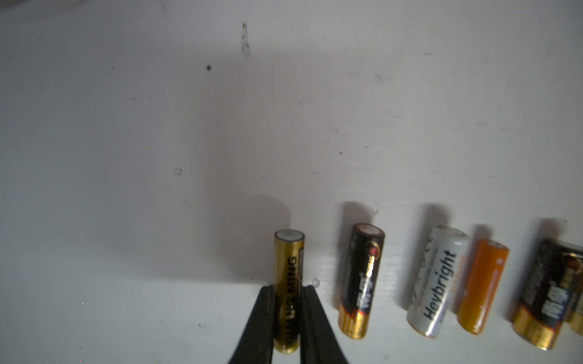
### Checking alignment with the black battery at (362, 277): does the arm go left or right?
Right, judging by the image.

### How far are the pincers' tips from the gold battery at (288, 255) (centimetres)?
I estimate 2.7 centimeters.

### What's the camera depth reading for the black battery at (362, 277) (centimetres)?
Close to 8.9 centimeters.

